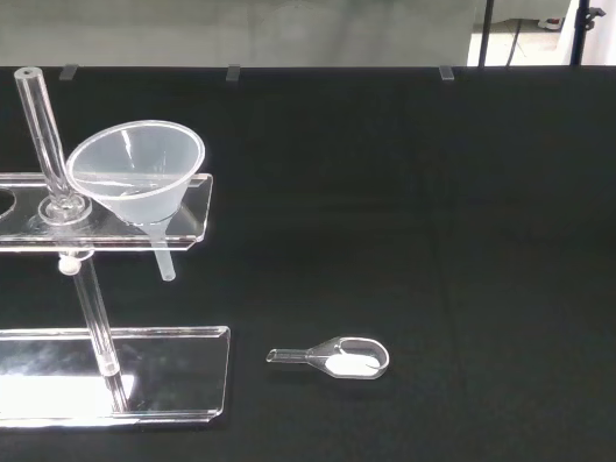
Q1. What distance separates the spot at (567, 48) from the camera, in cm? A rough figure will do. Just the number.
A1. 139

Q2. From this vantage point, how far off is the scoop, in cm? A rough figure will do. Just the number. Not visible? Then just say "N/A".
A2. 62

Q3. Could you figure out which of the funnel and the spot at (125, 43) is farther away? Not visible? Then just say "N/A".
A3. spot at (125, 43)

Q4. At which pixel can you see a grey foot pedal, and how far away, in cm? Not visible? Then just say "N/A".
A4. N/A

